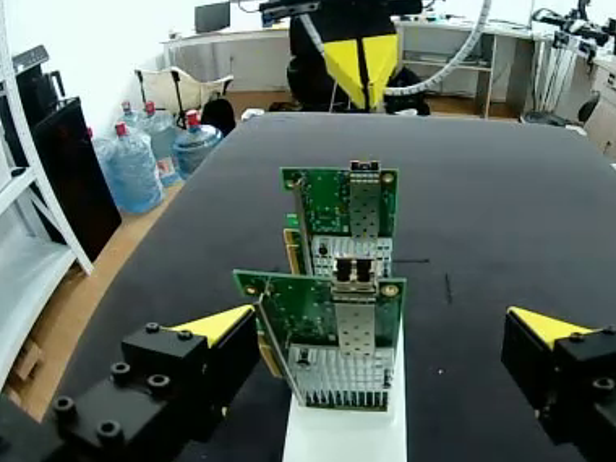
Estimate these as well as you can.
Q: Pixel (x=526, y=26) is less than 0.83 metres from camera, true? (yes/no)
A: no
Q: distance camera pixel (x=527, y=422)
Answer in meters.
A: 0.181
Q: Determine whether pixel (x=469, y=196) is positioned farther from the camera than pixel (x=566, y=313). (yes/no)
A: yes
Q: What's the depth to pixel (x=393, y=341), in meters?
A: 0.140
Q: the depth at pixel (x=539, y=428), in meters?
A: 0.175
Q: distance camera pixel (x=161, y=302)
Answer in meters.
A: 0.315
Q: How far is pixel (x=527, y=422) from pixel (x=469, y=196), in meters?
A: 0.286
